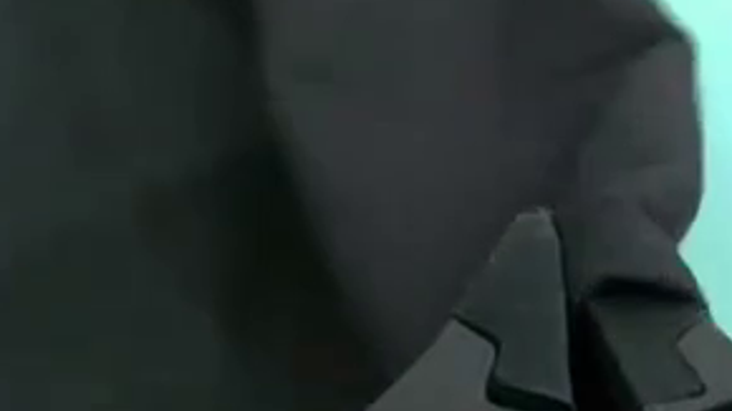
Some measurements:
Which sits in front relative to the camera, the spot at 3,384 or the spot at 354,117?
a: the spot at 3,384 b: the spot at 354,117
a
Which sits in front relative to the camera, the spot at 397,46 or the spot at 271,407?
a: the spot at 397,46 b: the spot at 271,407
b
Estimate the true distance between the spot at 271,407 and the spot at 273,144.
a: 217 mm b: 71 mm c: 124 mm d: 379 mm
b
Need depth of the spot at 273,144 from the camera.
a: 232 mm b: 387 mm
a
